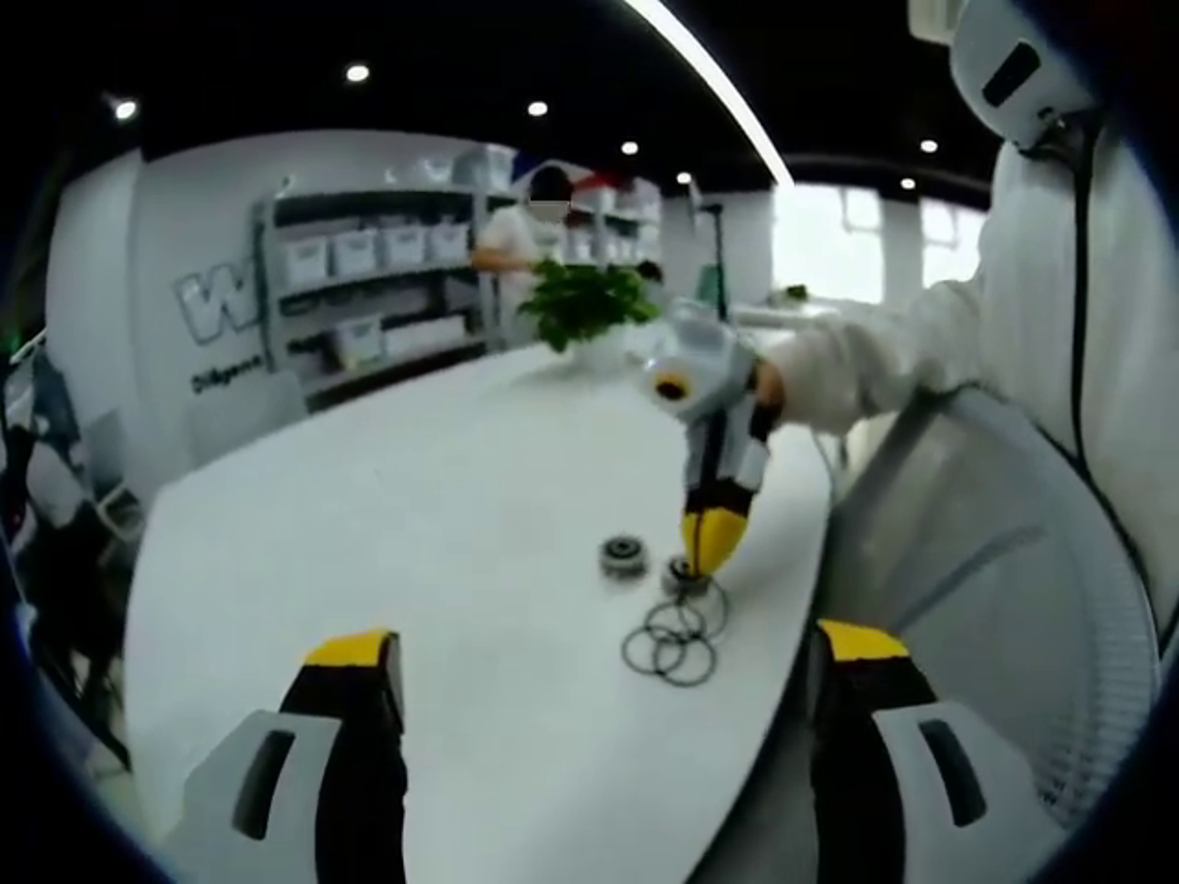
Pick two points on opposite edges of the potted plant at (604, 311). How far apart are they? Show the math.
Actual span ≈ 33.1 cm
Edges: (522, 305), (656, 316)
Apparent span = √((656 − 522)² + (316 − 305)²) = 134 px
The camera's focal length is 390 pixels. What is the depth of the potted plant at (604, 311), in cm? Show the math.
Depth = focal length × actual span / apparent span = 390 × 33.1 / 134 = 96.3 cm
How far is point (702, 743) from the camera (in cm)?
17.6
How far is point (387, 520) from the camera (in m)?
0.416
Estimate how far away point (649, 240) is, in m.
4.286
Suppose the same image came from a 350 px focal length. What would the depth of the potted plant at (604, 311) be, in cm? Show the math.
Depth = focal length × actual span / apparent span = 350 × 33.1 / 134 = 86.5 cm
